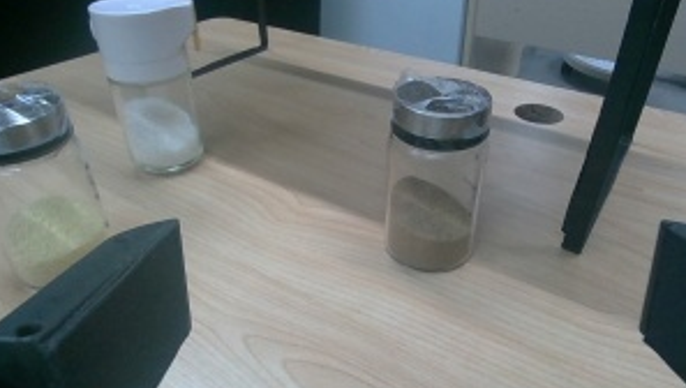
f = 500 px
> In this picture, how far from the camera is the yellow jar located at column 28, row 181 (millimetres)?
295 mm.
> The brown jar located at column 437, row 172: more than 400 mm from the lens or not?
No.
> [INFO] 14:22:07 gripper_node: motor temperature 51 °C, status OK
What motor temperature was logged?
51 °C
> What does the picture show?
Three glass shaker jars with white, yellowish and brown powders stand on a light wood-grain surface, with dark gripper fingers at the lower edges.
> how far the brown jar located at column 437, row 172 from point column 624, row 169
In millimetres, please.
250 mm.
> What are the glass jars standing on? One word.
Table
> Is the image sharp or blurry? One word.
Blurry
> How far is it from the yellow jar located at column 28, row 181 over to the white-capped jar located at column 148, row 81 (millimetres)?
146 mm.
